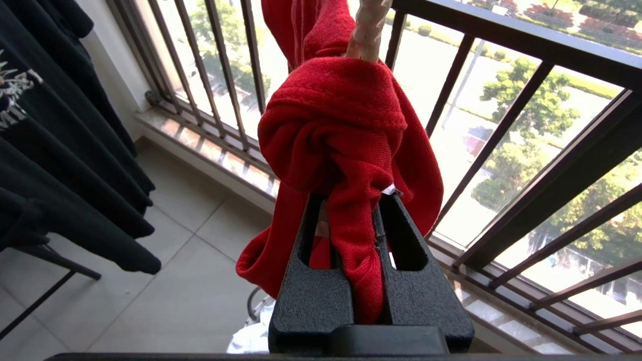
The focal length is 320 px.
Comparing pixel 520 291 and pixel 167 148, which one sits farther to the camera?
pixel 167 148

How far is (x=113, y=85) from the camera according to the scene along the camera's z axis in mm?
1467

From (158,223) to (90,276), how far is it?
34.4 cm

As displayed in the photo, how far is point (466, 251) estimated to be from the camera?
1.06 metres

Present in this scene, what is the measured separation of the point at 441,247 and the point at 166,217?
1267 millimetres

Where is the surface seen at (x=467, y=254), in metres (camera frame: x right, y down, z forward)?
(0.473, 0.238, 1.050)

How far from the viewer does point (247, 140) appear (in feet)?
4.40

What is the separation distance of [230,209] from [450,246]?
1004mm

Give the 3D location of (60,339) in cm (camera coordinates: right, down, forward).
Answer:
(-108.9, 65.6, 132.9)

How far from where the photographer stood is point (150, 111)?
158.5cm

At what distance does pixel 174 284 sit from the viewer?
4.635 feet

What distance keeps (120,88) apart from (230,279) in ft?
3.30

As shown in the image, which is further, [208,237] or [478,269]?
[208,237]

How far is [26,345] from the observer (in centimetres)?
132.6

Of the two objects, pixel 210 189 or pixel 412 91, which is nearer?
pixel 412 91

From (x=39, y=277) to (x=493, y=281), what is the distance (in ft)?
6.18

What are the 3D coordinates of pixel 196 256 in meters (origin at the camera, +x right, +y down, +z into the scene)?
(-0.573, 0.343, 1.468)

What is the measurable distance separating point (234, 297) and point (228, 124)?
29.09 inches

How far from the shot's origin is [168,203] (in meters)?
1.62

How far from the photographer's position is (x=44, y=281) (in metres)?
1.43

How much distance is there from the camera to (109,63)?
53.26 inches
